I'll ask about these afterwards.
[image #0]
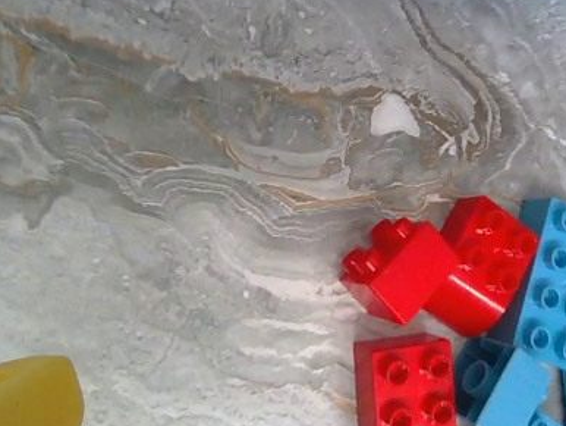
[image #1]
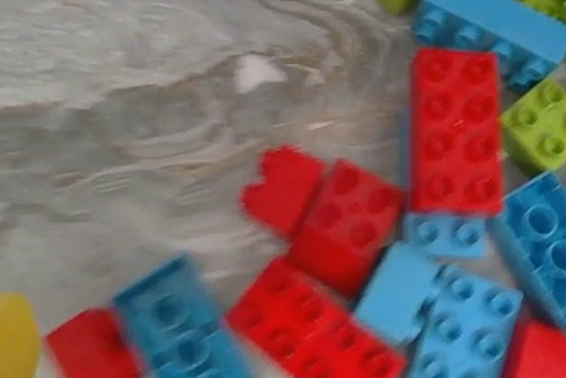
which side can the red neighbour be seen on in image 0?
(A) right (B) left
A
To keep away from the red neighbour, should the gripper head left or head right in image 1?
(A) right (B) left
B
